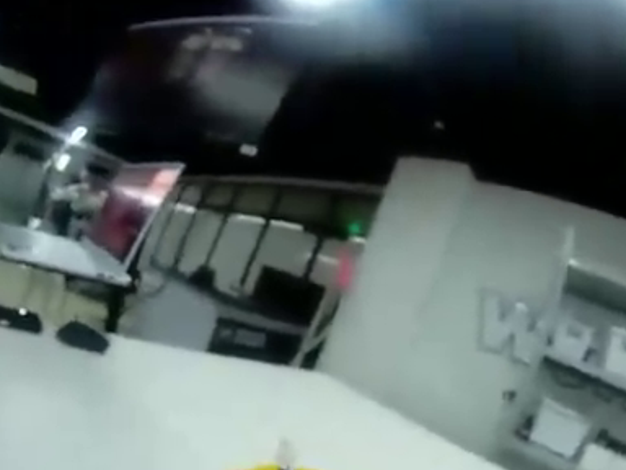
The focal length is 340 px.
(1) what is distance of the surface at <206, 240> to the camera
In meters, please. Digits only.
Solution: 4.774
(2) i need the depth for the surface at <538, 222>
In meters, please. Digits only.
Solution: 2.604
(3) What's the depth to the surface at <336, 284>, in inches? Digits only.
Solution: 124.0
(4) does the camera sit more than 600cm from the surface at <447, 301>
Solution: no
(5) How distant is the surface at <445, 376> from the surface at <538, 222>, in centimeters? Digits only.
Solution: 157.3
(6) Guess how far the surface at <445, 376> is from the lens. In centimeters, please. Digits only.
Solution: 244.6
